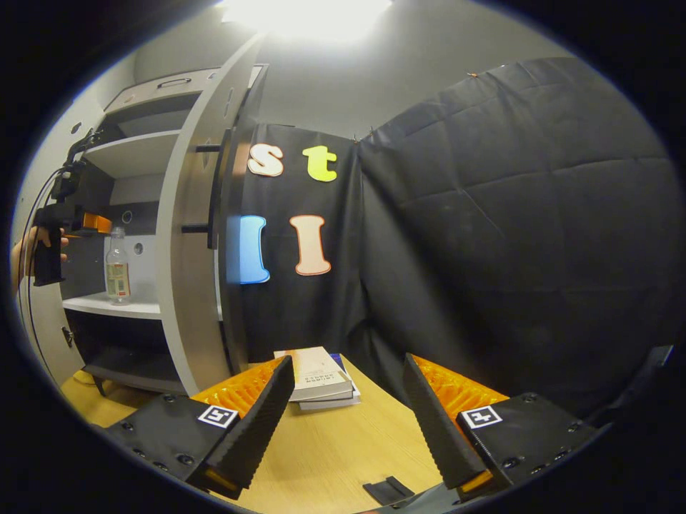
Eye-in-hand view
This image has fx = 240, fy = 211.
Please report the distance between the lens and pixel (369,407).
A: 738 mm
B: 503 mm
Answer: B
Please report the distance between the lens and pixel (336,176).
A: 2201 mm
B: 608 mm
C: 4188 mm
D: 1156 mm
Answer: D
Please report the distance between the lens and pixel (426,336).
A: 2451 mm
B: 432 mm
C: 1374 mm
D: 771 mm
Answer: D
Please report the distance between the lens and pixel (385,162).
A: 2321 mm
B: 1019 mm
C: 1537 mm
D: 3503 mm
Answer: B
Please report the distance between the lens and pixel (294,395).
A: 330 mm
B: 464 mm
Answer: B
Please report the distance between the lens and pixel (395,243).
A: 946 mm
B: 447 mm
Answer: A
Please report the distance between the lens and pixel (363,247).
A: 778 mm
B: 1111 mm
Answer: B
